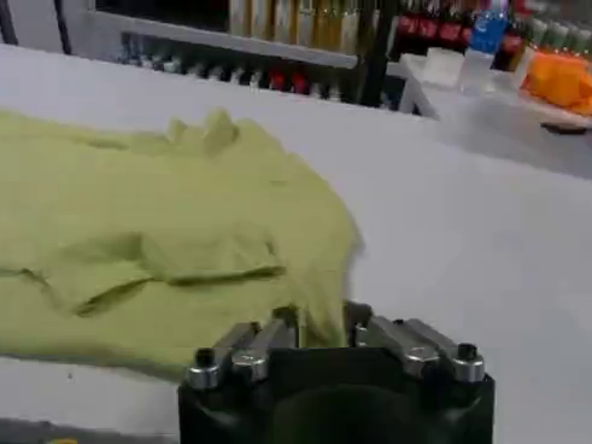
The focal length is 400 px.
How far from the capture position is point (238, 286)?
11.69 inches

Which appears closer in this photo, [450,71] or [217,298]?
[217,298]

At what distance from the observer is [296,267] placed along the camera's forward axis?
317mm

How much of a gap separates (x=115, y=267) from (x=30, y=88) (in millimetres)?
411

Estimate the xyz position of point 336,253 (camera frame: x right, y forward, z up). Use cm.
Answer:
(3.5, 33.4, -2.7)

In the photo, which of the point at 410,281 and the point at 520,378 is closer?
the point at 520,378

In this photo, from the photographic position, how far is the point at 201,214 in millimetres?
366

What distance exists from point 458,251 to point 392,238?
0.215 feet

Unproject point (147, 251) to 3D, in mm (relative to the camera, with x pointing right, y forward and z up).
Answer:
(-113, 311, -23)

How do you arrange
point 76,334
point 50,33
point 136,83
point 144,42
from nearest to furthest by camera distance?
point 76,334, point 136,83, point 144,42, point 50,33

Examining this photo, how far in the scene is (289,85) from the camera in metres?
1.401

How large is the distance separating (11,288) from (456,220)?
0.397 metres

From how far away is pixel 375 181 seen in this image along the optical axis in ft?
1.553

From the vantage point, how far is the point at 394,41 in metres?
1.284

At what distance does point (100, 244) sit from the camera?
30.9cm

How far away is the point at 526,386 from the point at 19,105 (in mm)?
616

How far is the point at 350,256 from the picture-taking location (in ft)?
1.146

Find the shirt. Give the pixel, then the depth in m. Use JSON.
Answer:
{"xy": [104, 228], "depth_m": 0.329}
